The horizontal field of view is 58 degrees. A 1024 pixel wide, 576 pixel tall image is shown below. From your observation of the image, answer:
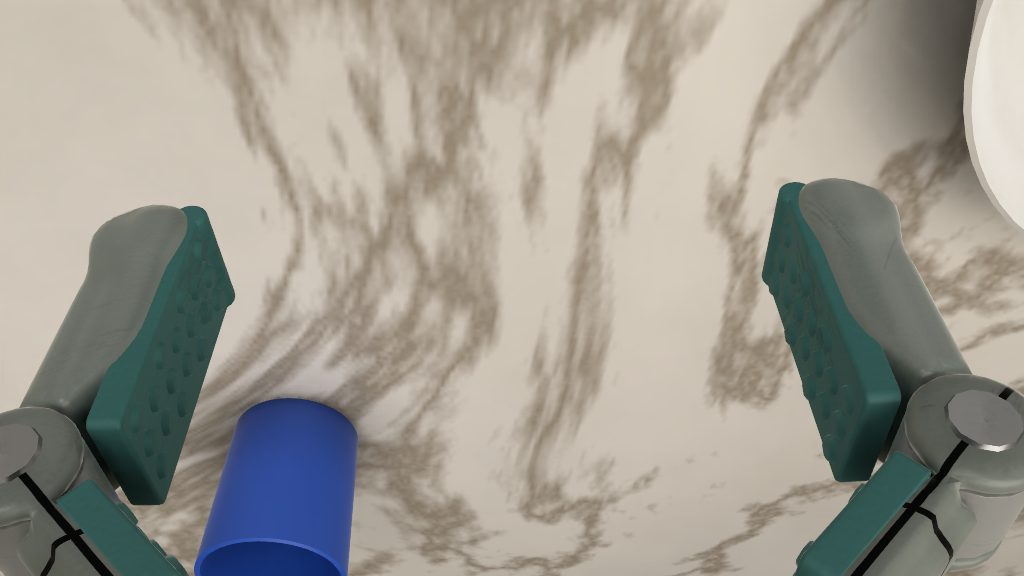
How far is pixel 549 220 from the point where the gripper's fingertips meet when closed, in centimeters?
26.1

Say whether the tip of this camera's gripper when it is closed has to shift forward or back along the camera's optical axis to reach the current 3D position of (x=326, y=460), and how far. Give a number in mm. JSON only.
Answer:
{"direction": "forward", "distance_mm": 319}

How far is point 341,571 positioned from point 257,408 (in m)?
0.092

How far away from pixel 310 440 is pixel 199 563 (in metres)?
0.072

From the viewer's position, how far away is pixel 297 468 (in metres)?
0.427

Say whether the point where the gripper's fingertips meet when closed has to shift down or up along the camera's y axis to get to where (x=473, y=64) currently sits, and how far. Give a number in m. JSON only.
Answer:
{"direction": "up", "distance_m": 0.072}

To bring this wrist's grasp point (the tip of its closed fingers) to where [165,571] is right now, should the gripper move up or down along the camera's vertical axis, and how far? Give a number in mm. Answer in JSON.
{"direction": "down", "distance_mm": 31}

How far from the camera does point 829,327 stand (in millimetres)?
99

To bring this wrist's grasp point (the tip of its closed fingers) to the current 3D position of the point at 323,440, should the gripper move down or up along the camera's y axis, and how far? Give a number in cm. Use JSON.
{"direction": "down", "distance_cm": 8.0}

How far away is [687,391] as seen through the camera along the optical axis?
0.459 m

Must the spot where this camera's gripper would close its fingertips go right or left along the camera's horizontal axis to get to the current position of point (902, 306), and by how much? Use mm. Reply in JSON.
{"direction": "right", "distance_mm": 43}

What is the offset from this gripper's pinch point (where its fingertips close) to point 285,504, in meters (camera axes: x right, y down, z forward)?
(-0.098, 0.103, 0.292)

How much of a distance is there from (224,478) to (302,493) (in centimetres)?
4.3

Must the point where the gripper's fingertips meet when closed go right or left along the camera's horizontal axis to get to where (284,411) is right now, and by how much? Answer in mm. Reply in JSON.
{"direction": "left", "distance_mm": 108}

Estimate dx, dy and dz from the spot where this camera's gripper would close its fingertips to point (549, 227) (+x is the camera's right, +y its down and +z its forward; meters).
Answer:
(0.018, -0.018, 0.263)

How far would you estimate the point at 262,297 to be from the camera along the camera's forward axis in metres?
0.409

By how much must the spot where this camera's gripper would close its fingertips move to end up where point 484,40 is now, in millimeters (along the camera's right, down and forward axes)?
(-7, -79, 202)

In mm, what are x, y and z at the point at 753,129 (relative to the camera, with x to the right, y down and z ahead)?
(91, -60, 350)

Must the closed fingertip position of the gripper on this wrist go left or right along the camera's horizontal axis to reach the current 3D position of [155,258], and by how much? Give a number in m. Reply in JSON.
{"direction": "left", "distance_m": 0.039}

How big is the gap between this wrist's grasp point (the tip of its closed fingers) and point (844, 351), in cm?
4.6
